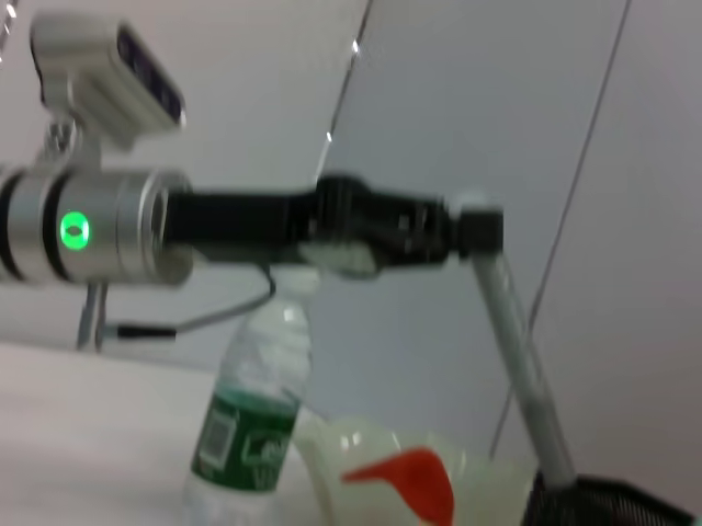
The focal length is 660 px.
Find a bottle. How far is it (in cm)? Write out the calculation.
Pixel: (267, 364)
Edge pixels: (213, 390), (300, 406)
Apparent size = sqrt((300 - 213)^2 + (406 - 390)^2) = 88 px
Actual size ≈ 5.7 cm
Depth = focal length * actual size / apparent size = 660 * 5.7 / 88 = 42.8 cm
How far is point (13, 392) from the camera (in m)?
0.580
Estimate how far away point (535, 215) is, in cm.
64.1
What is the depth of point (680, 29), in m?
0.574
